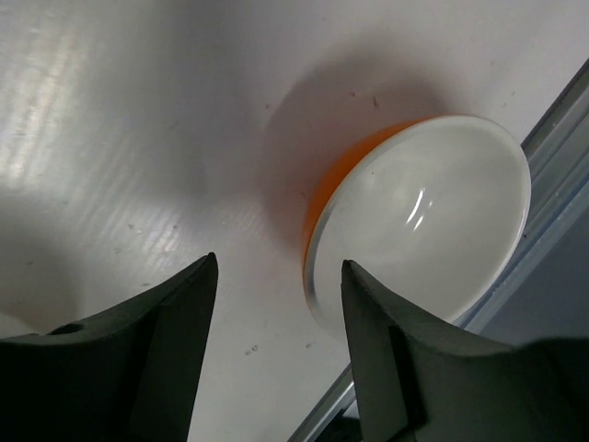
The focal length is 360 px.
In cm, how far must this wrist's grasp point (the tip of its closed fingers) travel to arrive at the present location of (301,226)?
5.3

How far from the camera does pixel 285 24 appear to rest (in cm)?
15.1

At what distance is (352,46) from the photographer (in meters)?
0.164

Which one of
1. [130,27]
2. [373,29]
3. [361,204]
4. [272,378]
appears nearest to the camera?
[130,27]

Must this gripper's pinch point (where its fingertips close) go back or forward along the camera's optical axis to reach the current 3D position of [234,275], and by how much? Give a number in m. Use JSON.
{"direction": "forward", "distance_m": 0.050}

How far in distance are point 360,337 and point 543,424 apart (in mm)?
73

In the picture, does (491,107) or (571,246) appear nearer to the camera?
(491,107)

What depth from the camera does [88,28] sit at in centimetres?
12.9

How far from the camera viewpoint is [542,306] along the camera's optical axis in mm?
330

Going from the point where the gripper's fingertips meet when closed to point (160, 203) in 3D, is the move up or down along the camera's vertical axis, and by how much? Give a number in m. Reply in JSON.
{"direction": "up", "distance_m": 0.027}

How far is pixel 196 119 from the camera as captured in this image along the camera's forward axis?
15.5cm

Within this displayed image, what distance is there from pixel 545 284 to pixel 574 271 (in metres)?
0.034

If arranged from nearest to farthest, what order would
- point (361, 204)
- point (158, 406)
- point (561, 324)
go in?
point (158, 406) → point (361, 204) → point (561, 324)

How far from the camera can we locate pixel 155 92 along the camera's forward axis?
0.477ft

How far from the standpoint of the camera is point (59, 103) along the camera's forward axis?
0.136m

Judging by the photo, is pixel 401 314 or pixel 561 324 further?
pixel 561 324

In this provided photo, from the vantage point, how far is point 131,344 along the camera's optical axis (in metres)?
0.072

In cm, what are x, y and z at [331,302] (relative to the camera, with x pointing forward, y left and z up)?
(17.1, -1.8, -3.7)

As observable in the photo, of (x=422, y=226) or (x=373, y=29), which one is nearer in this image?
(x=373, y=29)

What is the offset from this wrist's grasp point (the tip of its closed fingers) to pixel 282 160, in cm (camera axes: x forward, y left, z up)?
(2.8, 0.0, 4.8)

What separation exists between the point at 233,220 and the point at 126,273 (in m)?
0.058

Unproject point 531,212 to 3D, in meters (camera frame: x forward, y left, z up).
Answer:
(0.262, -0.175, 0.008)

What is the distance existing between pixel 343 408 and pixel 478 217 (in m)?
0.196

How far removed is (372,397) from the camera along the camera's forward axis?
0.092 meters

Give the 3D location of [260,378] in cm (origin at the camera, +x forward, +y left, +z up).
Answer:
(24.4, 2.2, -10.6)

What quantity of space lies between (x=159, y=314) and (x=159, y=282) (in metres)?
0.105

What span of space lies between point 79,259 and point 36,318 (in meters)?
0.038
